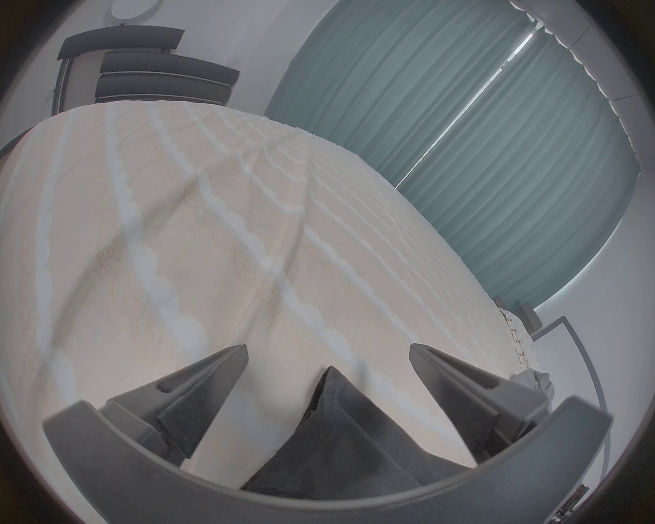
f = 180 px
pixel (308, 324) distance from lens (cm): 12
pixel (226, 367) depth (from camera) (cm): 7
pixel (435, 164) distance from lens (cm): 108
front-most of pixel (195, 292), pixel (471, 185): pixel (195, 292)
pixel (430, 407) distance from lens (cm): 13
